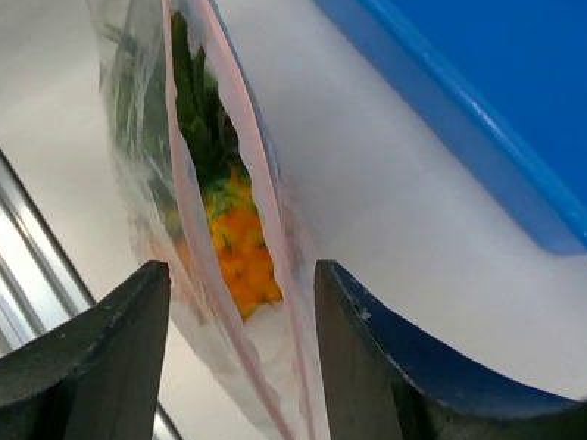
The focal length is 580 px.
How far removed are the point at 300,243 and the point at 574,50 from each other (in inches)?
11.94

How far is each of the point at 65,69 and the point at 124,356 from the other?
48.4 cm

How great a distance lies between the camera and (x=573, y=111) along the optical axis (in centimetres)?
50.5

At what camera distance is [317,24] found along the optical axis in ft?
1.730

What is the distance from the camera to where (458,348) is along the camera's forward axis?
45.9 cm

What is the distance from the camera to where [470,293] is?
1.539 ft

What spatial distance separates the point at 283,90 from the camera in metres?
0.511

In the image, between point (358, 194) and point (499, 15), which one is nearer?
point (358, 194)

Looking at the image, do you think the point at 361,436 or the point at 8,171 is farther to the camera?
the point at 8,171

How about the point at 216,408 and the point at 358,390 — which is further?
the point at 216,408

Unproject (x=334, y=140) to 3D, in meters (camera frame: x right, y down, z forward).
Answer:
(0.035, -0.069, 0.500)

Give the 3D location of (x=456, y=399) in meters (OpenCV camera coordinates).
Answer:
(0.019, 0.021, 0.070)

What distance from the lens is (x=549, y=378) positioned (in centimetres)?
45.4

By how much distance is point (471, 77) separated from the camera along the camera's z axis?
0.512m

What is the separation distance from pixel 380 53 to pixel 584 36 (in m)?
0.196

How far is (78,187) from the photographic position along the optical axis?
48.6 cm

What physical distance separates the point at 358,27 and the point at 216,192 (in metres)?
0.237

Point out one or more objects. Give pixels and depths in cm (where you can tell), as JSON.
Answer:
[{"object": "orange pineapple", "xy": [240, 249]}, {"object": "blue tub", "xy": [520, 11], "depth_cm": 52.8}]
